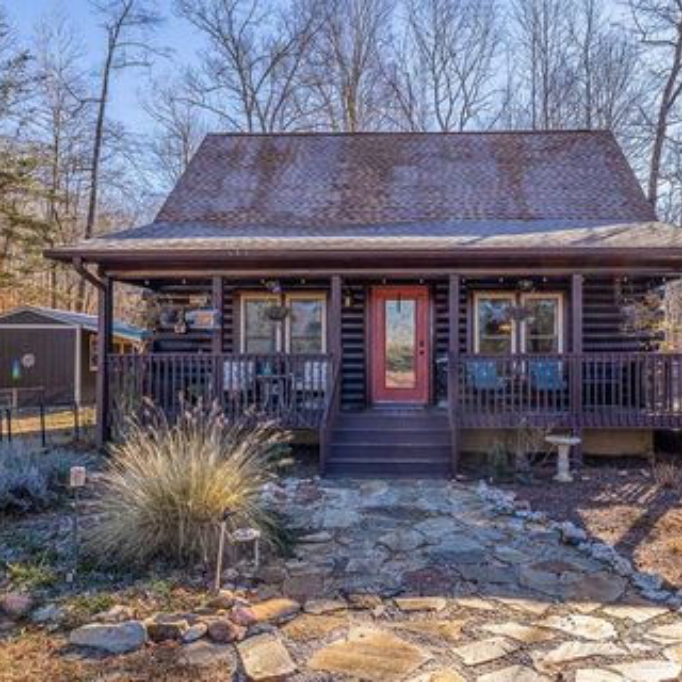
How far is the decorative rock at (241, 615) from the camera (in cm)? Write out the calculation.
Edge pixels: (228, 616), (258, 621)
Physical size: about 18.6 cm
Size in the image = sqrt((258 - 228)^2 + (621 - 616)^2) = 30 px
Focal length: about 620 px
Depth = focal length * physical size / size in the image = 620 * 18.6 / 30 = 384.4 cm
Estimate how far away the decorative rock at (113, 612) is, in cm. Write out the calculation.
Edge pixels: (92, 616), (134, 612)
Physical size: about 26.0 cm
Size in the image = sqrt((134 - 92)^2 + (616 - 612)^2) = 42 px
Depth = focal length * physical size / size in the image = 620 * 26.0 / 42 = 383.8 cm
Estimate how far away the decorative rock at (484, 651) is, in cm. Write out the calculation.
Edge pixels: (458, 658), (511, 642)
Physical size: about 30.8 cm
Size in the image = sqrt((511 - 458)^2 + (658 - 642)^2) = 55 px
Depth = focal length * physical size / size in the image = 620 * 30.8 / 55 = 347.2 cm
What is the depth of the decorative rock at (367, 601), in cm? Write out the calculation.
Edge pixels: (347, 601), (382, 602)
Physical size: about 23.7 cm
Size in the image = sqrt((382 - 347)^2 + (602 - 601)^2) = 35 px
Depth = focal length * physical size / size in the image = 620 * 23.7 / 35 = 419.8 cm
